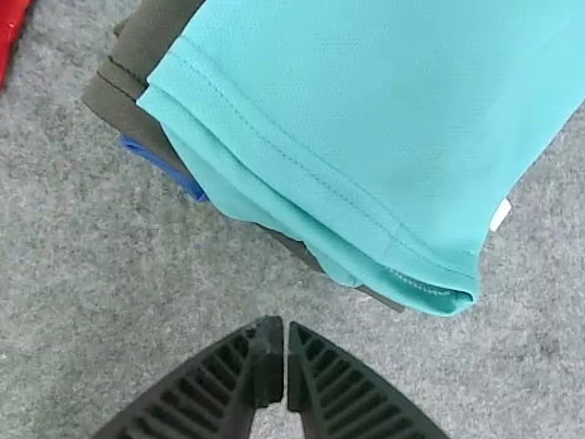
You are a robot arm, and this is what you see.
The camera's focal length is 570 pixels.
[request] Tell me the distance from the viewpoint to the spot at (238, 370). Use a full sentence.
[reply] The z-distance from the camera to the spot at (238, 370) is 0.119 m.
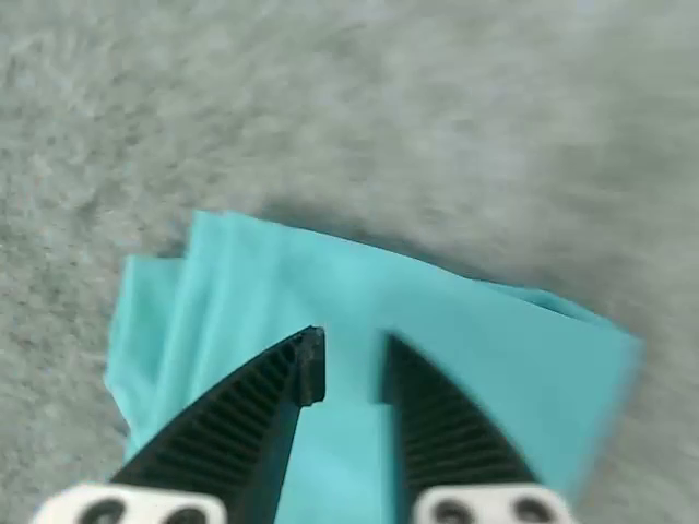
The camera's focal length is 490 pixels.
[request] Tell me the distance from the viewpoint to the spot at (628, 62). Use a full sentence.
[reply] The z-distance from the camera to the spot at (628, 62) is 0.174 m.
